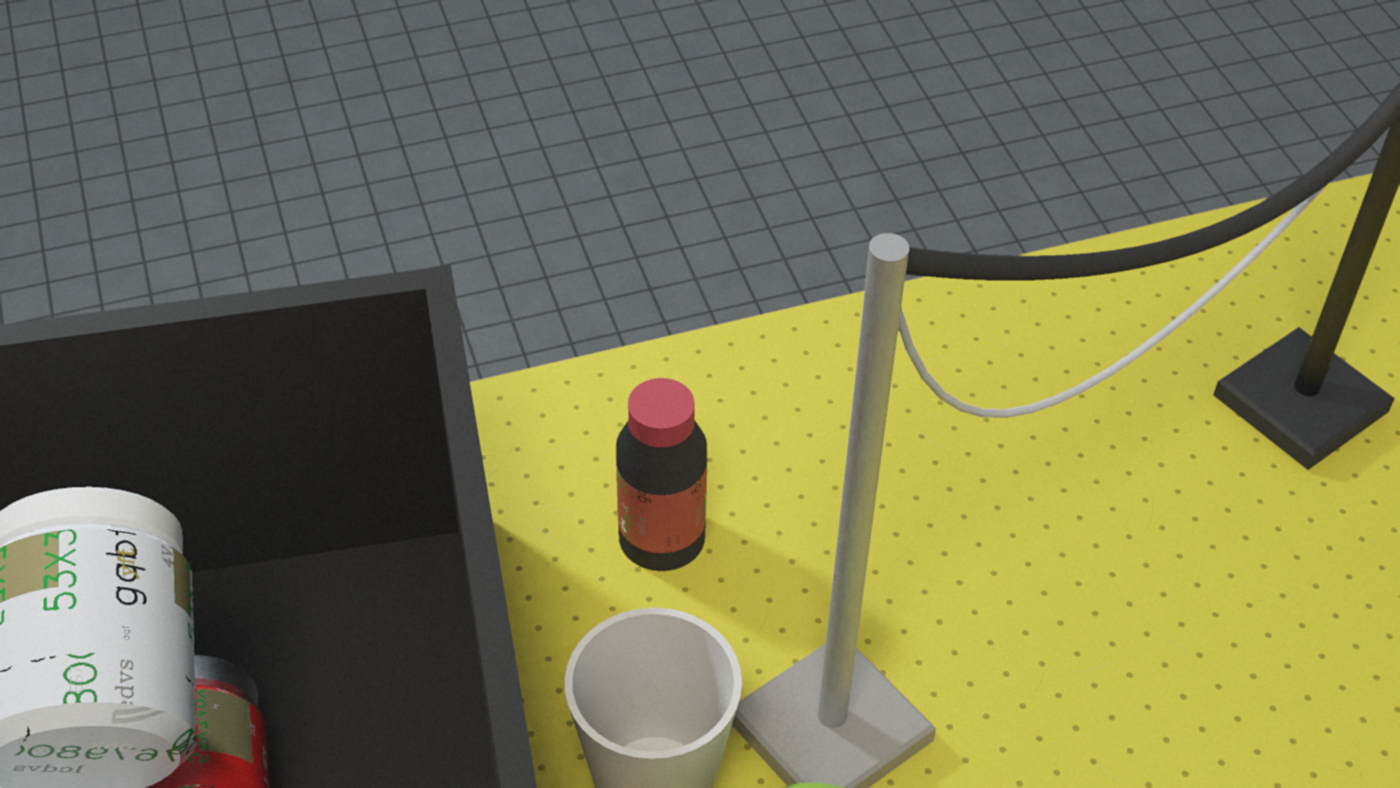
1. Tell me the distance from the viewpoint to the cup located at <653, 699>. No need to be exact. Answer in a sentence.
In this image, the depth of the cup located at <653, 699> is roughly 823 millimetres.
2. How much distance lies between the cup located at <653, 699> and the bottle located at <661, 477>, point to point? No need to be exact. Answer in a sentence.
A string stretched from the cup located at <653, 699> to the bottle located at <661, 477> would measure 99 millimetres.
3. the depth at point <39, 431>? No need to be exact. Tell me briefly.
The picture puts point <39, 431> at a depth of 807 millimetres.
